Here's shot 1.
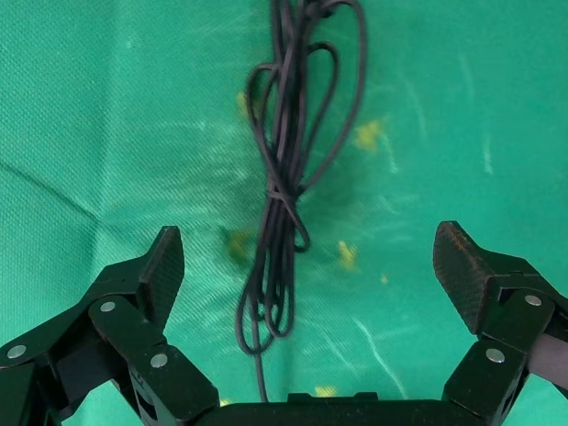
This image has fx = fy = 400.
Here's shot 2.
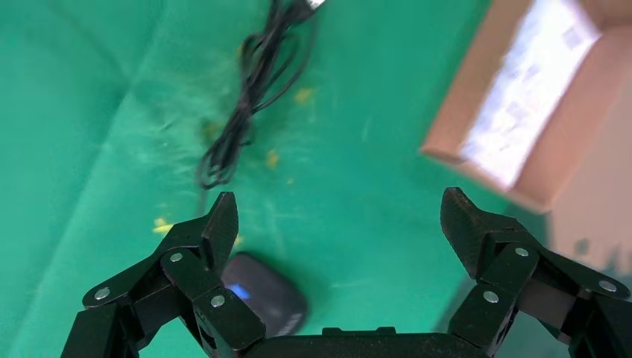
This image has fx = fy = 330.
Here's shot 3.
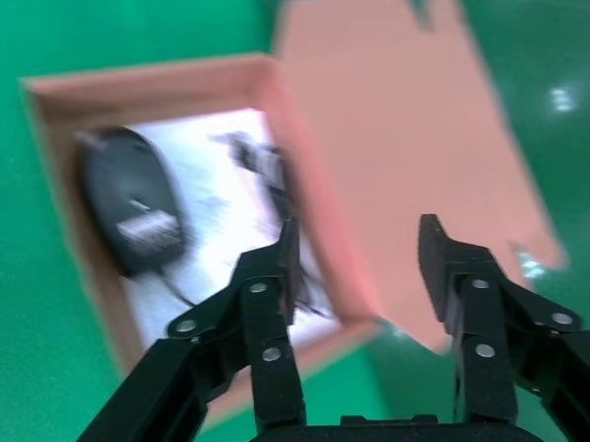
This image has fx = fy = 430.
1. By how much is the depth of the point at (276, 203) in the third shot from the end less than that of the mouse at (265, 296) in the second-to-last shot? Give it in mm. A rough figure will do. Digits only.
132
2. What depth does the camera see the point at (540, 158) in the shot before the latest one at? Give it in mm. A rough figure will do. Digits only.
408
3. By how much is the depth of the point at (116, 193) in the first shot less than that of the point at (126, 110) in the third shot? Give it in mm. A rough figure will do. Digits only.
223
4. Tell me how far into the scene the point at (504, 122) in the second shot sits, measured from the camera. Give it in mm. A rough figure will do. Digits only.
375
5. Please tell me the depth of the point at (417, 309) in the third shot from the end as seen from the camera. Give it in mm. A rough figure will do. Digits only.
221
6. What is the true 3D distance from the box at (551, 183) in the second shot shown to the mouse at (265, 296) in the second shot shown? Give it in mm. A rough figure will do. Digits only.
370
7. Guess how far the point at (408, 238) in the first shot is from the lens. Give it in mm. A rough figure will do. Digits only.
209
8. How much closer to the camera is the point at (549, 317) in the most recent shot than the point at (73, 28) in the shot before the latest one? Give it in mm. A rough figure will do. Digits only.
93
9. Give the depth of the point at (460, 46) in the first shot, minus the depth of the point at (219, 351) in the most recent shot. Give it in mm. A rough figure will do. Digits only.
83
